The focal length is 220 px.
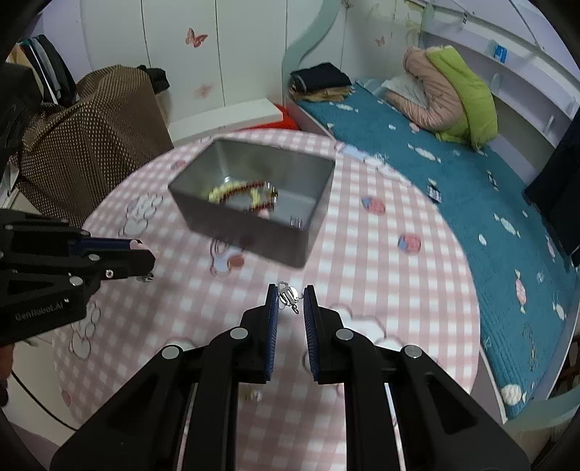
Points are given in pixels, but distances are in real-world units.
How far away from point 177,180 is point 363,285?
21.2 centimetres

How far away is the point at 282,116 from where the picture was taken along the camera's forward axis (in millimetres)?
1069

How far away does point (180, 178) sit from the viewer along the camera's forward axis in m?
0.204

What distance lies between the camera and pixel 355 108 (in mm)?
1052

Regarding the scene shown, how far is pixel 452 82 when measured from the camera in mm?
714

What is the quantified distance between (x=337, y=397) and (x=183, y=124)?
1355mm

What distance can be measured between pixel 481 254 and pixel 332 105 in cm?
101.0

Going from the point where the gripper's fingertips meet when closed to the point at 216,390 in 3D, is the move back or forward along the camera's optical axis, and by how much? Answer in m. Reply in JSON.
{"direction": "back", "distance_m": 0.078}

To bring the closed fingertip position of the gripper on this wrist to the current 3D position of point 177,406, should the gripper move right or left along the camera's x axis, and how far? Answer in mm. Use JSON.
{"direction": "left", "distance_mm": 37}

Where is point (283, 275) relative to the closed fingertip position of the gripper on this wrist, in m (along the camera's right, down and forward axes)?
(-0.007, 0.002, 0.084)

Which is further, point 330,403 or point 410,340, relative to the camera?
point 410,340

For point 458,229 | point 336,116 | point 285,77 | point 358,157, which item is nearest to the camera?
point 358,157

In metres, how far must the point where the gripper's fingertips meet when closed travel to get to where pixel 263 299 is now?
0.078

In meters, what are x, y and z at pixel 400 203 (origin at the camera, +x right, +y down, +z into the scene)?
(0.146, -0.043, 0.267)

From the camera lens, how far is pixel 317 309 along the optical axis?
0.315 ft

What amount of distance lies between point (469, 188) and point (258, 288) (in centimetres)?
98.2

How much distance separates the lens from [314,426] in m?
0.131

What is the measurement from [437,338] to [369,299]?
0.086 metres

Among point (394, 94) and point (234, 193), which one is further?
point (394, 94)

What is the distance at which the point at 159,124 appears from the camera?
769 mm

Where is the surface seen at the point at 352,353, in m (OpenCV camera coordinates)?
(0.022, 0.041, 0.068)

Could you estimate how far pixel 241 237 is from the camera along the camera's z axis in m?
0.206

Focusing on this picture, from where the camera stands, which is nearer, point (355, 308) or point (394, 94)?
point (355, 308)

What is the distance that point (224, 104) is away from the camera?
3.852ft

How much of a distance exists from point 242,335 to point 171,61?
1.393m

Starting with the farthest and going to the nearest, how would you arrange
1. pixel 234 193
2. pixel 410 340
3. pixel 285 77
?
pixel 285 77 → pixel 234 193 → pixel 410 340

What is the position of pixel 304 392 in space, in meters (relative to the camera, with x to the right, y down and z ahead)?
(0.012, 0.128, 0.150)
